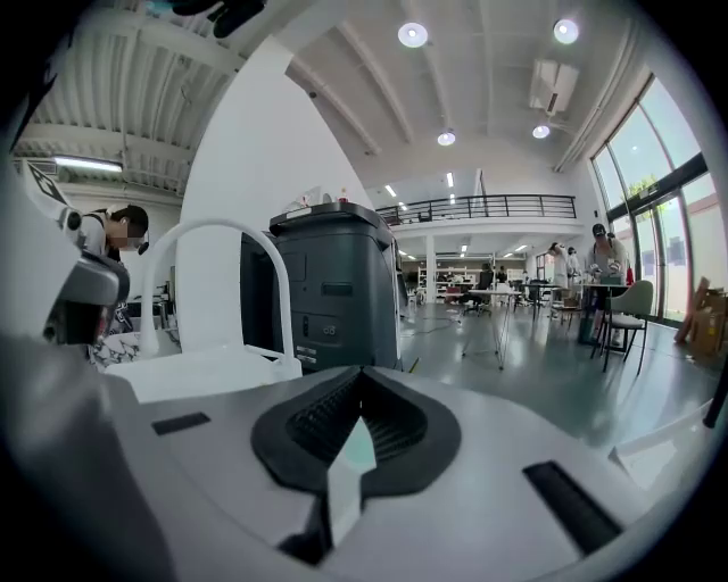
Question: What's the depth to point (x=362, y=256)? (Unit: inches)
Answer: 25.2 in

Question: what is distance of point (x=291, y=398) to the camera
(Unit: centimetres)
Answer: 6.3 cm

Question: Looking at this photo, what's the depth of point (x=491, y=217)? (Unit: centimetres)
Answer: 410.3 cm

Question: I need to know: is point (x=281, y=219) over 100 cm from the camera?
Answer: no

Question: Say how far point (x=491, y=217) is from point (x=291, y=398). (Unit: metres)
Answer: 5.858 m

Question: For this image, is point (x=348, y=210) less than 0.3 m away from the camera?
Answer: no

